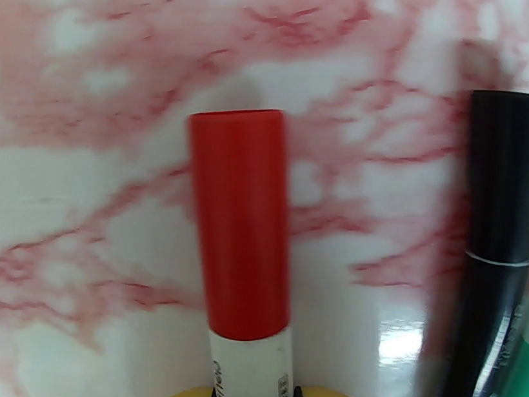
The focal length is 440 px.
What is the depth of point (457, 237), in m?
0.082
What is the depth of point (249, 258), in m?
0.068
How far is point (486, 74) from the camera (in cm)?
7.5
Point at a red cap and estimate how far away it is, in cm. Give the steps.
Position in the image: (237, 148)
Opposite edges: (199, 228), (287, 223)
Apparent span = √((287 − 199)² + (228 − 223)²) = 88 px
Real span ≈ 1.4 cm
Depth = focal length × real span / apparent span = 440 × 1.4 / 88 = 7.0 cm
